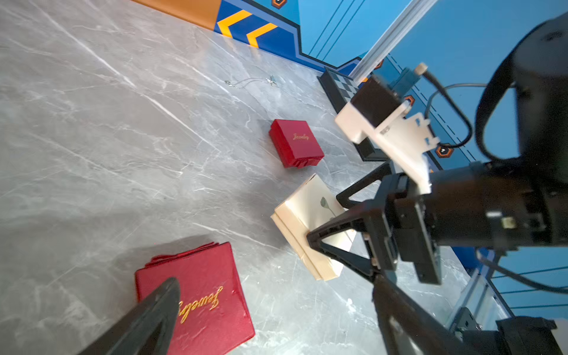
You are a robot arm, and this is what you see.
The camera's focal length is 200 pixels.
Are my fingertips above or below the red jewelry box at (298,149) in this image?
below

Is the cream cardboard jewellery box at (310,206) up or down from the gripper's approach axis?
down

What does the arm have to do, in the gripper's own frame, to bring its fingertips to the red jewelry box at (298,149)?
37 mm to the right, 38 mm down and 278 mm forward

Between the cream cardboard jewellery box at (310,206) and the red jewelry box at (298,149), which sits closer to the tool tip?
cream cardboard jewellery box

